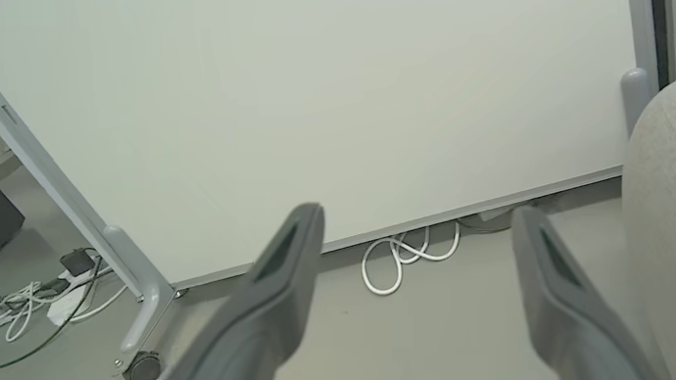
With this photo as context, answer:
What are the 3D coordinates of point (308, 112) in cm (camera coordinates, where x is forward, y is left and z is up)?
(77.2, 4.5, 12.2)

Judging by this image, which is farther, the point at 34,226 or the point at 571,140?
the point at 34,226

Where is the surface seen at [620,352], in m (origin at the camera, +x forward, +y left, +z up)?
(0.064, -0.041, -0.024)

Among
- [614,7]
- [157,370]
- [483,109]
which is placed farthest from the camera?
[157,370]

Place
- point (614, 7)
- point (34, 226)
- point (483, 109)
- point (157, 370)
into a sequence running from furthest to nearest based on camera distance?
point (34, 226) > point (157, 370) > point (483, 109) > point (614, 7)

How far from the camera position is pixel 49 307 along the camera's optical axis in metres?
1.387

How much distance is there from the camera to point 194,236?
3.146ft

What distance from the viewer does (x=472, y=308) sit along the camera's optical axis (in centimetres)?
72.9

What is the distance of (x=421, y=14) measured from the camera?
0.657m

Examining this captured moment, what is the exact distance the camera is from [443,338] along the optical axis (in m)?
0.707

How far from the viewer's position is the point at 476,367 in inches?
25.10

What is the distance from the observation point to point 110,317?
3.936ft

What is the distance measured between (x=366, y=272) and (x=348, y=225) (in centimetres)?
10.3

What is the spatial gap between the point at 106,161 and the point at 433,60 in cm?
58.4

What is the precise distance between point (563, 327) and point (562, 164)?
0.749 m

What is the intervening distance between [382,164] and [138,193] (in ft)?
1.456

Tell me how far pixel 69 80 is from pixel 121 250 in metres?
0.332

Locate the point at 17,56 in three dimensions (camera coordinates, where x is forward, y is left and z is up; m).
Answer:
(0.807, 0.483, 0.203)

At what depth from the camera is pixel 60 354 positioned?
1.159 metres

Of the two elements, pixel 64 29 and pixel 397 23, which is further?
pixel 64 29

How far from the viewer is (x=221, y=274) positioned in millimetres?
1004

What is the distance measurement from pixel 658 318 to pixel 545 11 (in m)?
0.434
